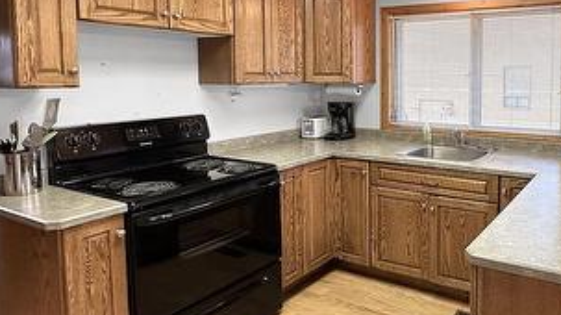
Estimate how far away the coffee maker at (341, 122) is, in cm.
444.5
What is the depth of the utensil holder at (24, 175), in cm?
241.0
